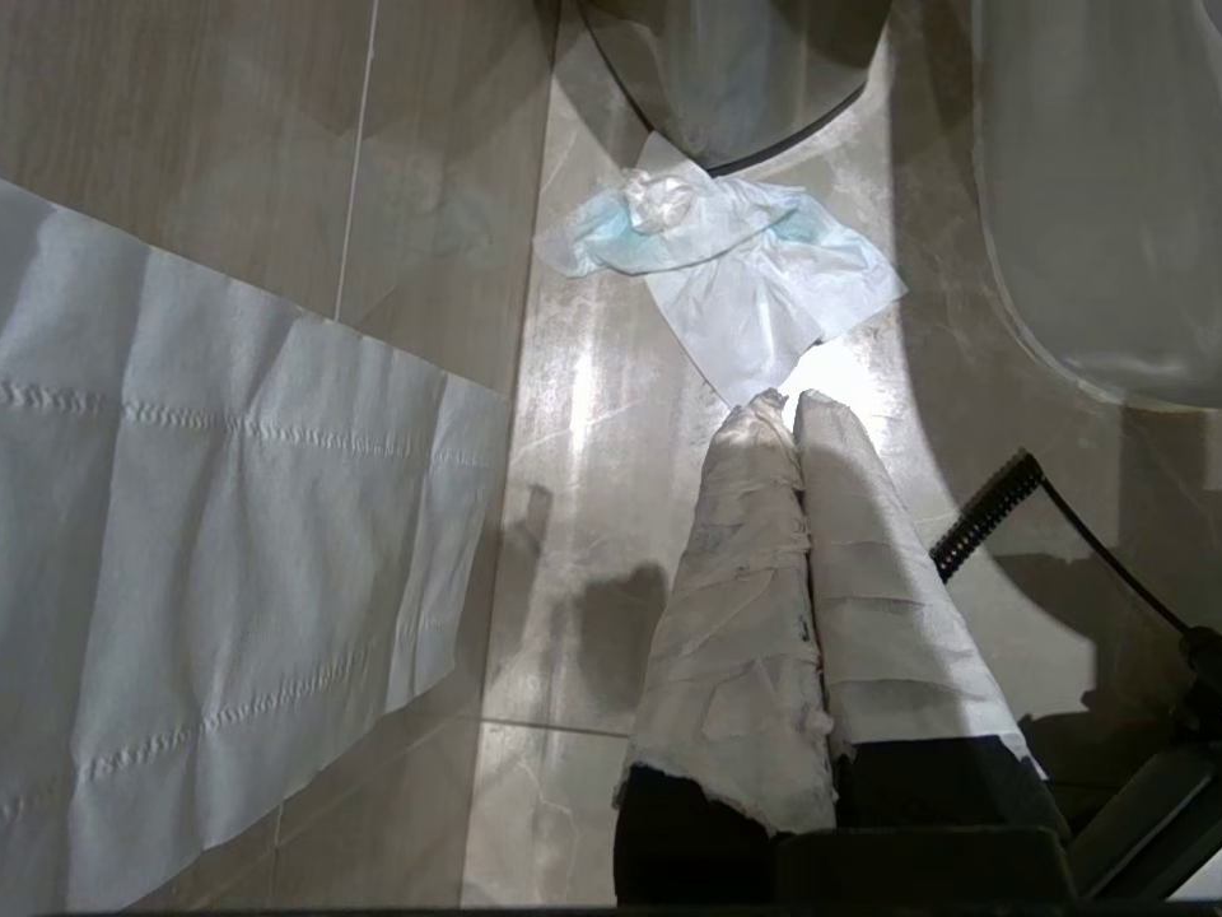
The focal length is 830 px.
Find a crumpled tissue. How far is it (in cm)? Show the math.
Location: (723, 256)
Edge pixels: (670, 329), (782, 185)
Apparent size = √((782 - 670)² + (329 - 185)²) = 182 px
Physical size ≈ 14.0 cm
Distance = focal length × physical size / apparent size = 830 × 14.0 / 182 = 63.8 cm
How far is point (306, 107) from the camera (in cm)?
32.2
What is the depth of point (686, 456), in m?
0.632
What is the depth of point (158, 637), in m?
0.135
